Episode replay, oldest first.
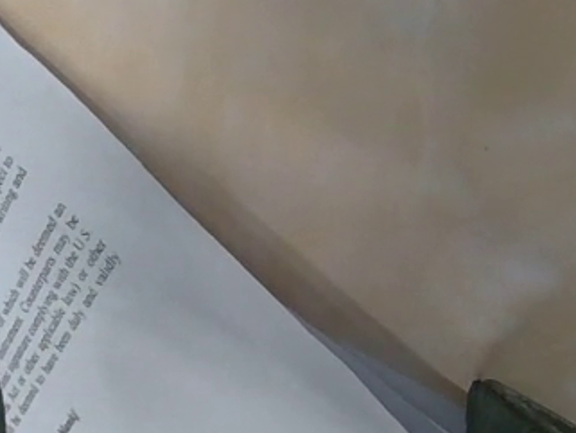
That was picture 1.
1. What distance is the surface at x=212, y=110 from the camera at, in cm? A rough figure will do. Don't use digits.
sixteen centimetres
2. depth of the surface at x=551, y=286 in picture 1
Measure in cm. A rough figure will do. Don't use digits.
fourteen centimetres
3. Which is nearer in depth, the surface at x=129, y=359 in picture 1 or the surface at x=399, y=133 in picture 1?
the surface at x=399, y=133 in picture 1
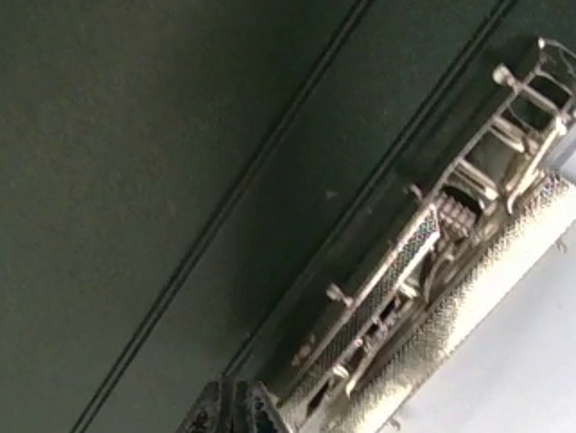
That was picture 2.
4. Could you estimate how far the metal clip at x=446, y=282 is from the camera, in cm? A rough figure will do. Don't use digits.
fifteen centimetres
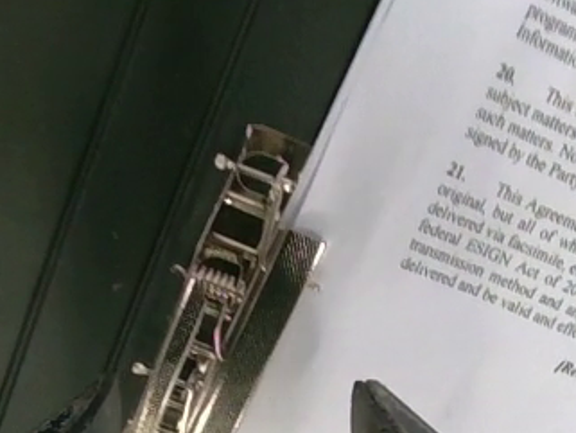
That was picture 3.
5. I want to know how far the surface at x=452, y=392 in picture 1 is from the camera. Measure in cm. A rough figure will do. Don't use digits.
fifteen centimetres
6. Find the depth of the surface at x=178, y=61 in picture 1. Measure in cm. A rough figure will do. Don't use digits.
sixteen centimetres
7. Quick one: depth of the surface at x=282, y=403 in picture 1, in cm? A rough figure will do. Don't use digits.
seventeen centimetres
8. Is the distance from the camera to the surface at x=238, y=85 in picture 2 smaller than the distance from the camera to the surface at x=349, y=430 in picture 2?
yes
